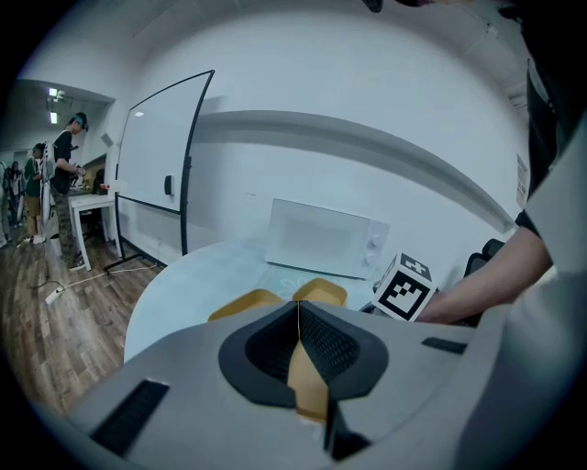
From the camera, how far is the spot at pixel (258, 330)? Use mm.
60 millimeters
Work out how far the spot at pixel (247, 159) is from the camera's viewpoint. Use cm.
84.6 centimeters
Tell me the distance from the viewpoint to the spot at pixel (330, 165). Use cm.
78.0 centimeters
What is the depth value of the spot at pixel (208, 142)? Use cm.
85.1 centimeters
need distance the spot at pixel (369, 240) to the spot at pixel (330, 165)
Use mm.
534 millimeters
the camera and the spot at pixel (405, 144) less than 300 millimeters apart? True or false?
false
